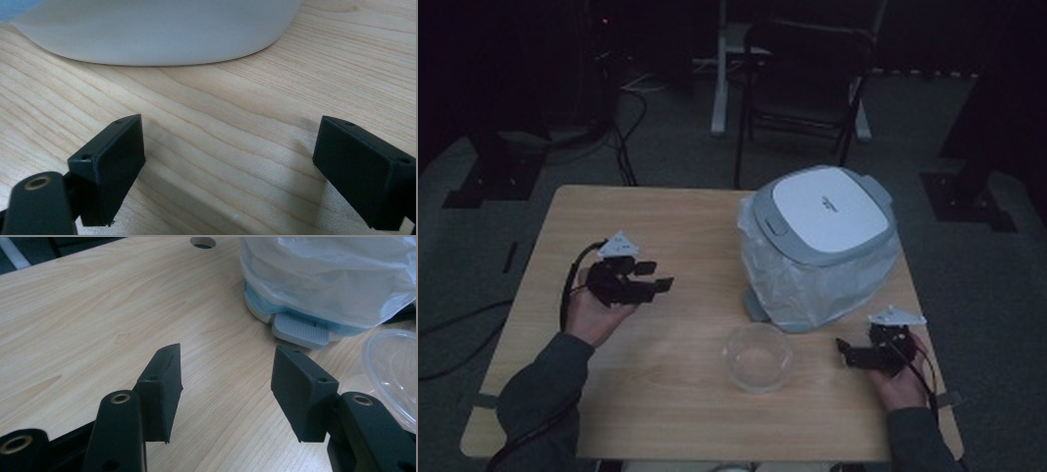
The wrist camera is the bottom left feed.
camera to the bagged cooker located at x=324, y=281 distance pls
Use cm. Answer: 19.2 cm
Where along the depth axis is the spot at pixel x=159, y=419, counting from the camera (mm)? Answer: 78 mm
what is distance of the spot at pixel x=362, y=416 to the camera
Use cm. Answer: 6.2 cm
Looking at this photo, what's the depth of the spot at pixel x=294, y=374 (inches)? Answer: 3.4 in
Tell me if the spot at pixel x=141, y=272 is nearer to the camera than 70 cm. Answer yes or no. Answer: yes
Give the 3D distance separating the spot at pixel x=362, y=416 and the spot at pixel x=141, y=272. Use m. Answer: 0.333 m
